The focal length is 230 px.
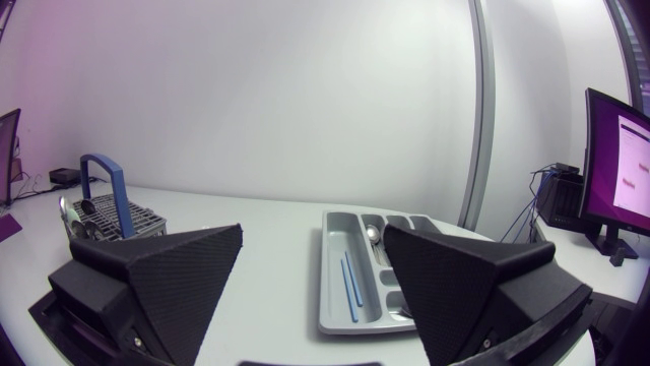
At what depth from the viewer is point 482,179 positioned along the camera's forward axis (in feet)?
1.915

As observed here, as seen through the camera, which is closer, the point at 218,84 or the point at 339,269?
the point at 339,269

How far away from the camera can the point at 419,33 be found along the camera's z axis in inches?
28.54

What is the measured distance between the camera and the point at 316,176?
81.4 cm

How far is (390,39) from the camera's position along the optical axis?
2.389ft

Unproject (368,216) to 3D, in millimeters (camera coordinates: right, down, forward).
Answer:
(132, 112, 563)

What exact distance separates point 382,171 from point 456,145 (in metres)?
0.350

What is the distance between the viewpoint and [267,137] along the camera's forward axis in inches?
30.61

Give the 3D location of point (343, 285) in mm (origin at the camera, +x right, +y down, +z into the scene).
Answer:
(49, 198, 365)

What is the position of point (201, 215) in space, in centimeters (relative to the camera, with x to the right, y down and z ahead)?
(-33.1, 12.7, 60.5)

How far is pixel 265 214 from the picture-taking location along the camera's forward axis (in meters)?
0.671

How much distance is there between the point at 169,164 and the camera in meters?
0.769

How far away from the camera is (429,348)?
6.3 cm

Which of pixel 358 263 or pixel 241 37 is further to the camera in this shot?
pixel 241 37

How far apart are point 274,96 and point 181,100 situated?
361 mm

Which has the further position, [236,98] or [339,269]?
[236,98]

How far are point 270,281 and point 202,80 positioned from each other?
0.709 metres

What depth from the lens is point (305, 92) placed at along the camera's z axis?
29.71 inches

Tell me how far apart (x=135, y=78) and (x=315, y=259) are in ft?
3.170

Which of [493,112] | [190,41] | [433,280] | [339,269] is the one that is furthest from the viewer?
[190,41]

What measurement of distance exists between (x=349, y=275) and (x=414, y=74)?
734 millimetres

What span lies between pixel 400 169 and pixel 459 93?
0.420m

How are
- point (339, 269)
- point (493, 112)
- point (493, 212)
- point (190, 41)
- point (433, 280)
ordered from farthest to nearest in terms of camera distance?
point (493, 212), point (190, 41), point (493, 112), point (339, 269), point (433, 280)
